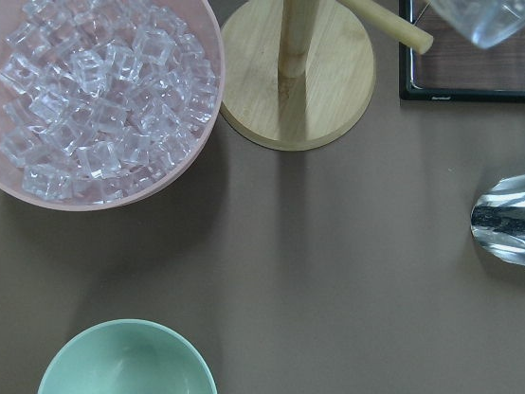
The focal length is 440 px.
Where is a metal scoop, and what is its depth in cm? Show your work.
Location: (514, 218)
Endpoints: (508, 178), (508, 262)
Span in pixels = 262 − 178 = 84 px
Real span ≈ 7.1 cm
Distance from the camera = focal length × real span ÷ span in pixels = 440 × 7.1 ÷ 84 = 37.2 cm
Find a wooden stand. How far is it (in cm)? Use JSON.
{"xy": [296, 85], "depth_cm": 39.3}
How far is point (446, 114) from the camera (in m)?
0.399
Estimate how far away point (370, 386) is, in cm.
37.4
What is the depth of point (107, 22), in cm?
35.6
